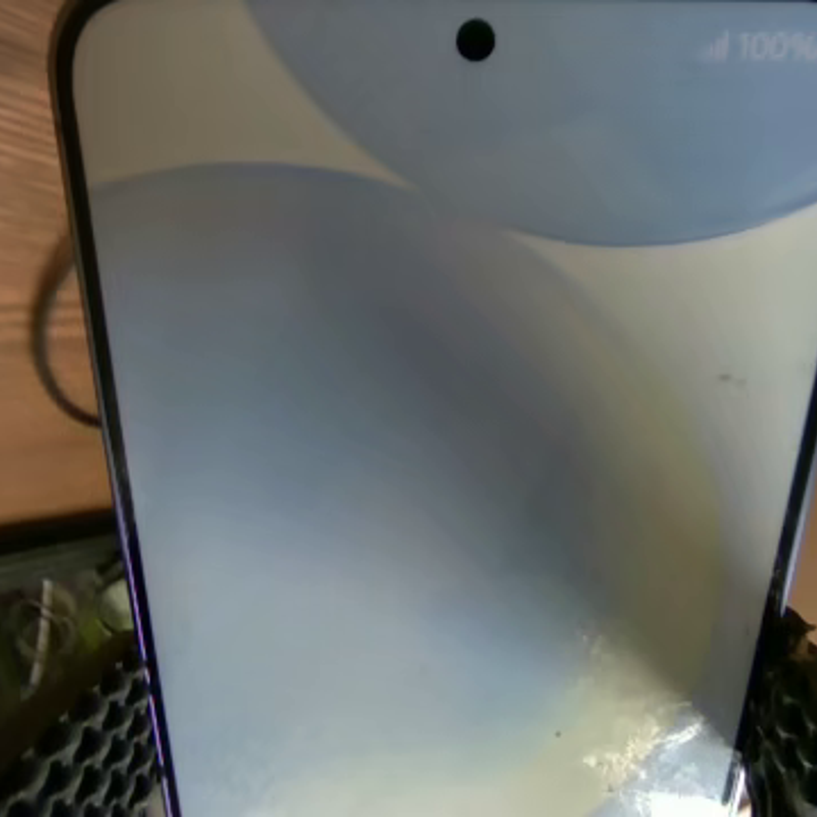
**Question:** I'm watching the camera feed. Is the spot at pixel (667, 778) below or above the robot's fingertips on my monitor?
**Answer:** below

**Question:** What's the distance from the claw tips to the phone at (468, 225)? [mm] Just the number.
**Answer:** 57

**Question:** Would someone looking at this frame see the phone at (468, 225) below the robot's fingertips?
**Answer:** no

